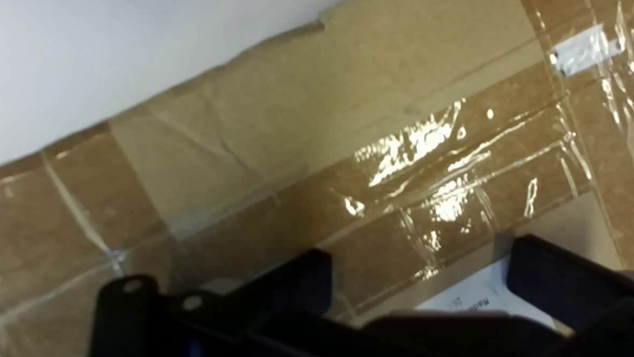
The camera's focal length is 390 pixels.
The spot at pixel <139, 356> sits 81 millimetres from the camera.
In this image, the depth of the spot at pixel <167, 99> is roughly 134 millimetres.
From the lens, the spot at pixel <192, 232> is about 139 millimetres away.
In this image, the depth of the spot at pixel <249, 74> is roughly 137 millimetres.
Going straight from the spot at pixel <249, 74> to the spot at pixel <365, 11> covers 47 millimetres.
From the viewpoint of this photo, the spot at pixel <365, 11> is 139 millimetres away.
